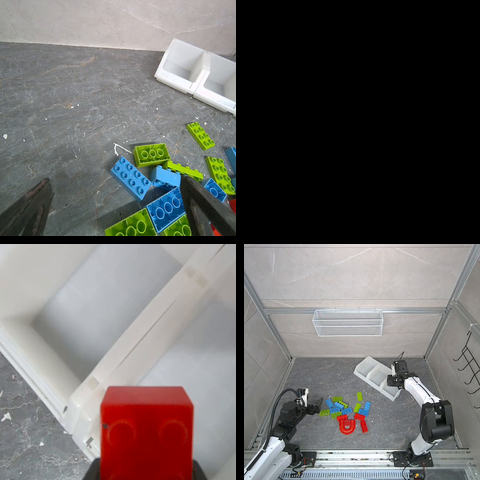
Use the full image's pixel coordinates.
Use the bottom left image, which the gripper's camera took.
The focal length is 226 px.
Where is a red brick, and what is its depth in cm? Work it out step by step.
Pixel: (146, 435)
Edge pixels: (100, 464), (192, 465)
Span in the image = √((192 − 100)² + (465 − 464)²) = 92 px
Actual span ≈ 3.1 cm
Depth = focal length × actual span / span in the image = 226 × 3.1 / 92 = 7.6 cm
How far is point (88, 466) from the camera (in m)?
0.215
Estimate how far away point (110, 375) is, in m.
0.140
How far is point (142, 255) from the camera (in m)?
0.223
